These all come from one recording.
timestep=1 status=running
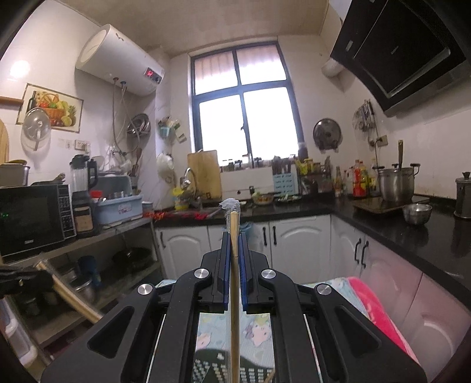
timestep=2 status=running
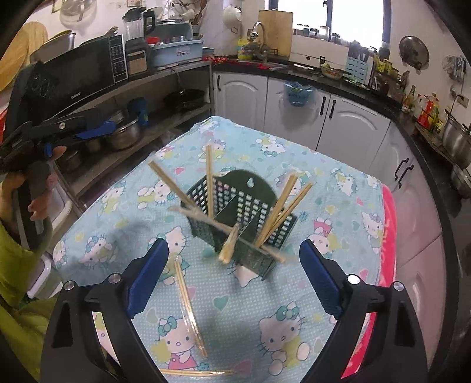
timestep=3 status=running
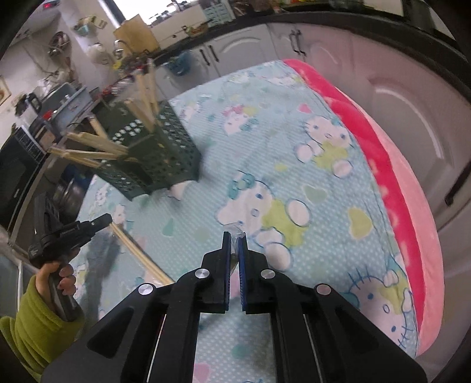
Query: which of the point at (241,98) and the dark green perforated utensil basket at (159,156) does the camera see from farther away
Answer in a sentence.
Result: The point at (241,98) is deeper.
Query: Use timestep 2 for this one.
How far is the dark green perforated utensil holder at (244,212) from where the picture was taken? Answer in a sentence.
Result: Its depth is about 0.33 m.
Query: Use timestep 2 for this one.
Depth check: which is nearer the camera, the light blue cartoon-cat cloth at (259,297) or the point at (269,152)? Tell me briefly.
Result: The light blue cartoon-cat cloth at (259,297), it seems.
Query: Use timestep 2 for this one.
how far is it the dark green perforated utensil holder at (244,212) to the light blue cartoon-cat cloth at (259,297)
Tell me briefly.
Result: Around 0.16 m, point to point.
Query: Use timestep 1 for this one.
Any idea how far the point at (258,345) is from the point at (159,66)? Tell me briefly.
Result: Estimated: 2.04 m.
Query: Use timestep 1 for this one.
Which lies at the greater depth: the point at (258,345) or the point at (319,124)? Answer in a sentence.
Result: That would be the point at (319,124).
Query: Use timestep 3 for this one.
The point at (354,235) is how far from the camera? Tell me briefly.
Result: Close to 0.15 m.
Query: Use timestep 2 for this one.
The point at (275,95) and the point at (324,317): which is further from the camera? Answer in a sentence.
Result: The point at (275,95) is the farther one.
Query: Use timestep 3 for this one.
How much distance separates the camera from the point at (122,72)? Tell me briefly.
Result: Maybe 1.17 m.
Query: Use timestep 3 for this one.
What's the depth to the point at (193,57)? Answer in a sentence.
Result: It's roughly 0.89 m from the lens.
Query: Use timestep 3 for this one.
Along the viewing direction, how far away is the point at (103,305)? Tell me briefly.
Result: Roughly 0.21 m from the viewpoint.
